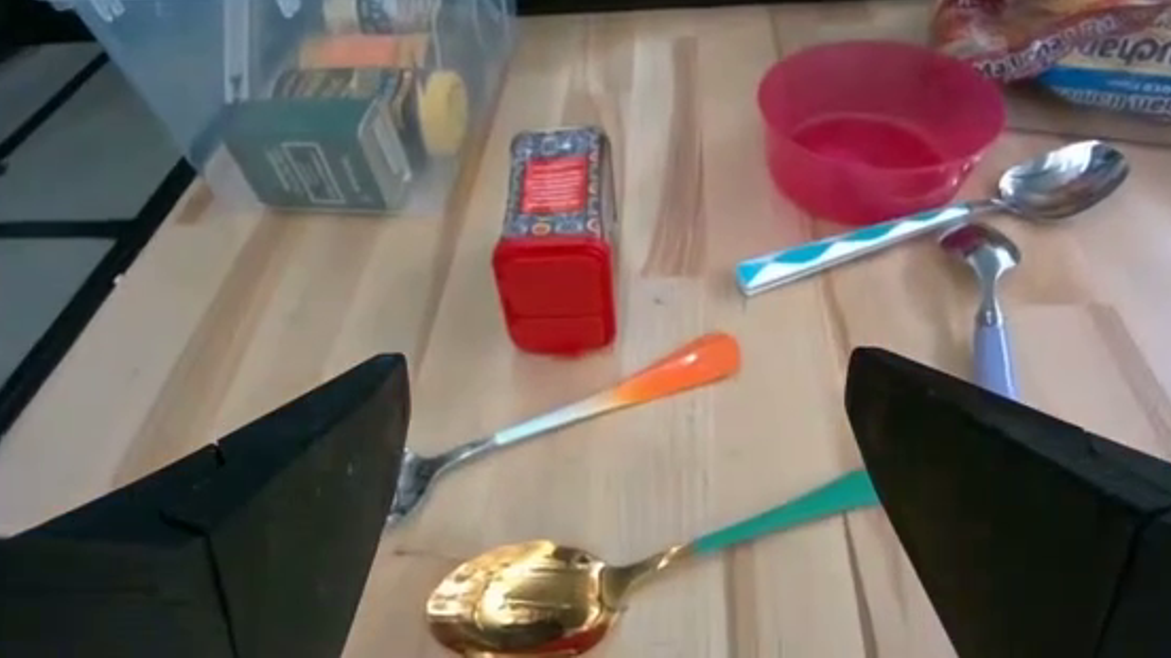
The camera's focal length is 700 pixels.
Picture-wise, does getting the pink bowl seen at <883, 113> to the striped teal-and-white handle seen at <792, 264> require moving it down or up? down
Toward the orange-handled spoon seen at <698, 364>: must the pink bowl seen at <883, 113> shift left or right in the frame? left
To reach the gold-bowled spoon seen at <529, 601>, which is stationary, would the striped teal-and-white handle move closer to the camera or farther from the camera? closer
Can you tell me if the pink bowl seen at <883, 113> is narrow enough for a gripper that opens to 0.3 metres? yes
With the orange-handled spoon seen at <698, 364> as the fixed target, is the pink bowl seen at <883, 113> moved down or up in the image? down
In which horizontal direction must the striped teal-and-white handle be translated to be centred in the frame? left
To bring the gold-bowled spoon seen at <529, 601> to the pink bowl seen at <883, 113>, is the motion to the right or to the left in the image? right
